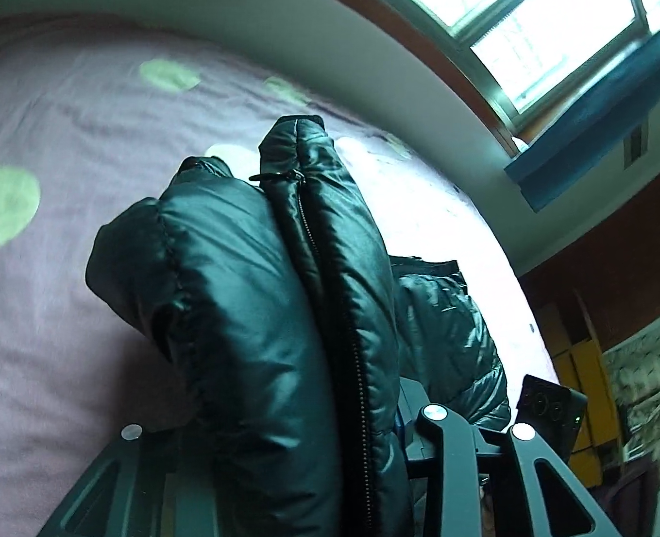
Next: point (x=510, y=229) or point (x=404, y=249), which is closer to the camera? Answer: point (x=404, y=249)
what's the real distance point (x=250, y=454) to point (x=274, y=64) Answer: 69.5cm
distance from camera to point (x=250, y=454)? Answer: 5.9cm
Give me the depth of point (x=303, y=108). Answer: 50.7cm
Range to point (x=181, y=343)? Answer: 6.6cm
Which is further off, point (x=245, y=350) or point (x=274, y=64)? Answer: point (x=274, y=64)
